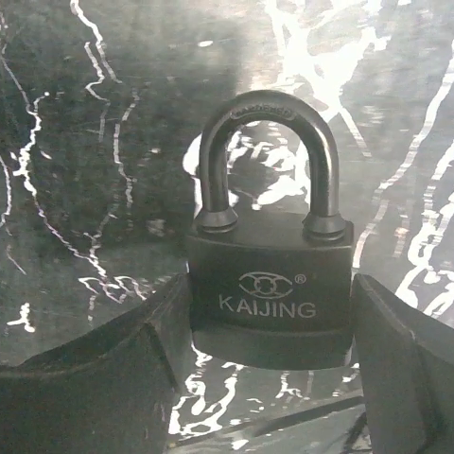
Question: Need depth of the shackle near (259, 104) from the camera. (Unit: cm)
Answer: 11.0 cm.

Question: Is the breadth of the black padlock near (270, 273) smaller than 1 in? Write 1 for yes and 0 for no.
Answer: 0

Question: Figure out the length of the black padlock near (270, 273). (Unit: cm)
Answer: 8.7 cm.

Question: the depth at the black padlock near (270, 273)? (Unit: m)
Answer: 0.127 m.

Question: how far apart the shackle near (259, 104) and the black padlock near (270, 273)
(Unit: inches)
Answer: 2.0 in.

